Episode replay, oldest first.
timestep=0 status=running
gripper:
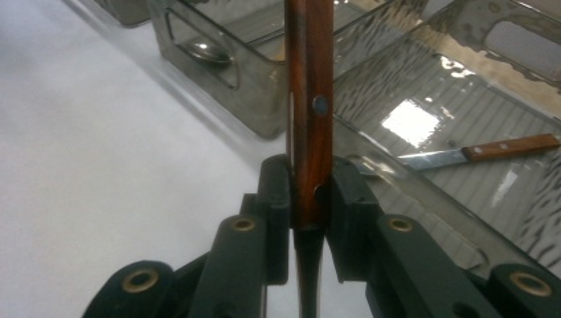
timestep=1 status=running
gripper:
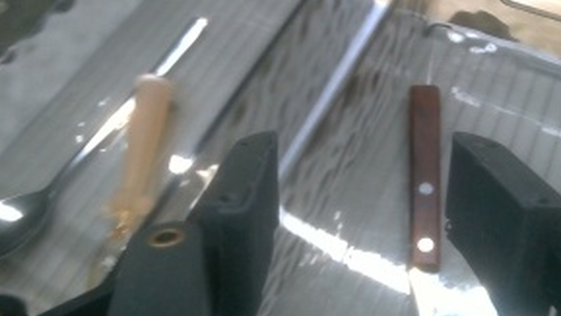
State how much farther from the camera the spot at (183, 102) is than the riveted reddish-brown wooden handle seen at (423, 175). about 5.8 cm
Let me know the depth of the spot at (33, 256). about 22.4 cm
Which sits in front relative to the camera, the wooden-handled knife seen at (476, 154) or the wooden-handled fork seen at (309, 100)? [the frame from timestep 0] the wooden-handled fork
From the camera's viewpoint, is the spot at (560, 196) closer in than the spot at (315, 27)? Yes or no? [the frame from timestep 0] no
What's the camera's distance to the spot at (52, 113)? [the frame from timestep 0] about 22.5 cm
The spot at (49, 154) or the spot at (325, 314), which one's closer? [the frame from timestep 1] the spot at (325, 314)
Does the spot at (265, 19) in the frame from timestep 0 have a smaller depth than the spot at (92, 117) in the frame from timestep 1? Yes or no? no
